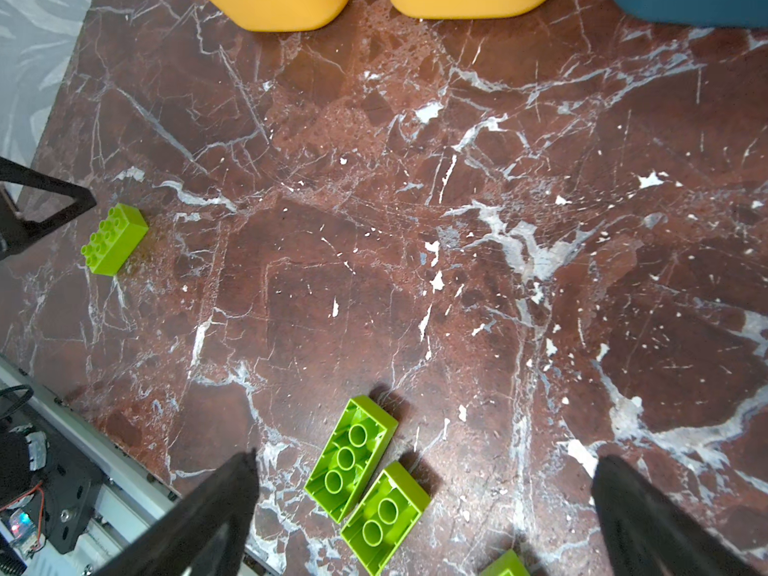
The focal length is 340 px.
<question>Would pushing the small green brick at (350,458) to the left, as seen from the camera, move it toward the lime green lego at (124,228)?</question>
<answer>yes</answer>
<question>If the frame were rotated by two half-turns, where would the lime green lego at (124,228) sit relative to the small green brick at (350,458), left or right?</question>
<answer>left</answer>
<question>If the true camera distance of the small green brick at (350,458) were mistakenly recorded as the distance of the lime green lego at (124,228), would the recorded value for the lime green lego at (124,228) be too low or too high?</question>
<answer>too low</answer>
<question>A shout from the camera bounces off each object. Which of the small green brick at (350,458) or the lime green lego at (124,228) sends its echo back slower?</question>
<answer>the lime green lego</answer>
